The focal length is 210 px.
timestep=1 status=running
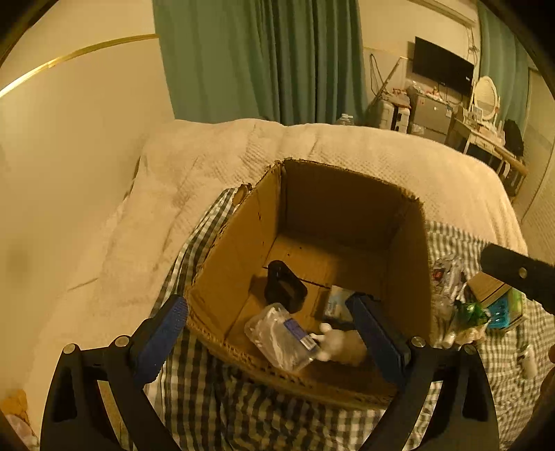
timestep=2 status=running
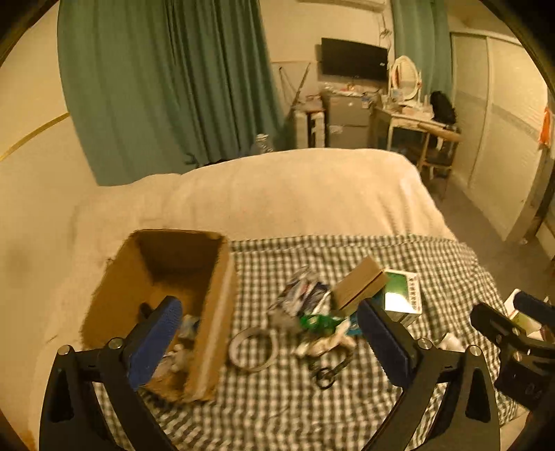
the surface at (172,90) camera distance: 1442 mm
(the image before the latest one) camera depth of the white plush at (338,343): 235 mm
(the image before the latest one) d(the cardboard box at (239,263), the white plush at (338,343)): 161 mm
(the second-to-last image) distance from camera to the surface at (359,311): 96 mm
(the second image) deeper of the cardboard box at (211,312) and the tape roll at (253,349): the tape roll
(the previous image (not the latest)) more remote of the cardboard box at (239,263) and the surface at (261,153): the surface at (261,153)
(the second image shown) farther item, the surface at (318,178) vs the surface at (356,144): the surface at (356,144)
